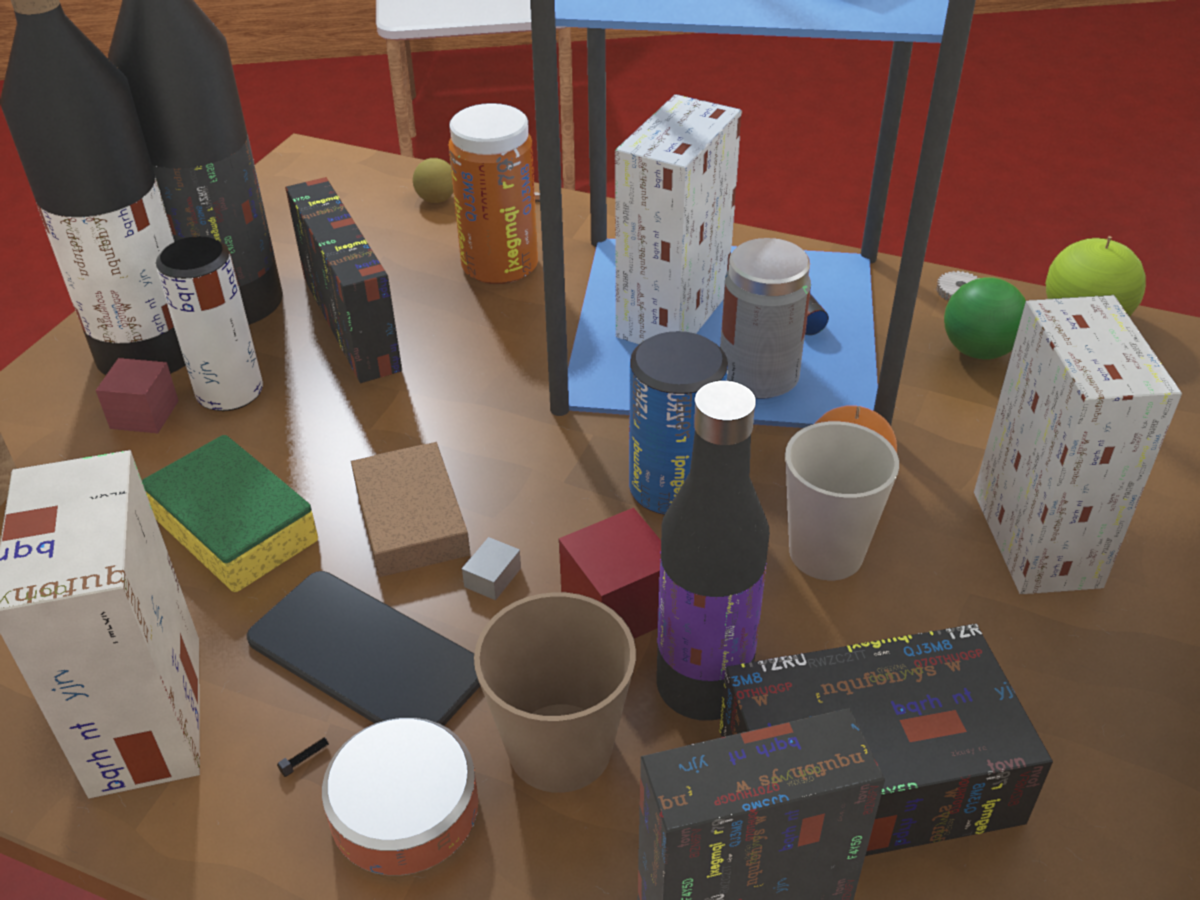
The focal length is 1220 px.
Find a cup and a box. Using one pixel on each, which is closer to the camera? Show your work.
Cup: at (831, 518), depth ≈ 78.1 cm
Box: at (100, 623), depth ≈ 62.2 cm
Comparison: 62.2 < 78.1
Closer: box
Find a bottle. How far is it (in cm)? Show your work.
Pixel: (91, 184)
Edge pixels: (37, 206), (151, 165)
Apparent span = √((151 - 37)² + (206 - 165)²) = 121 px
Real span ≈ 8.7 cm
Distance = focal length · real span / apparent span = 1220 · 8.7 / 121 = 87.7 cm
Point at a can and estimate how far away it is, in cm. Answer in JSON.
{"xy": [667, 411], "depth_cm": 80.8}
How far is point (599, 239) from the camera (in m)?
1.135
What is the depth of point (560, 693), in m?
0.748
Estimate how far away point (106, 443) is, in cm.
94.3
